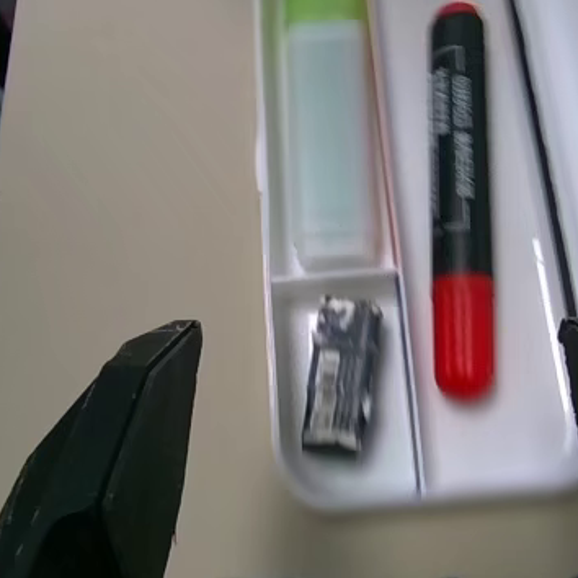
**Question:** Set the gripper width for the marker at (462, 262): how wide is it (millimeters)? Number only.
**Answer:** 16

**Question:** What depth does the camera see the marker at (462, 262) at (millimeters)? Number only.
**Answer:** 178

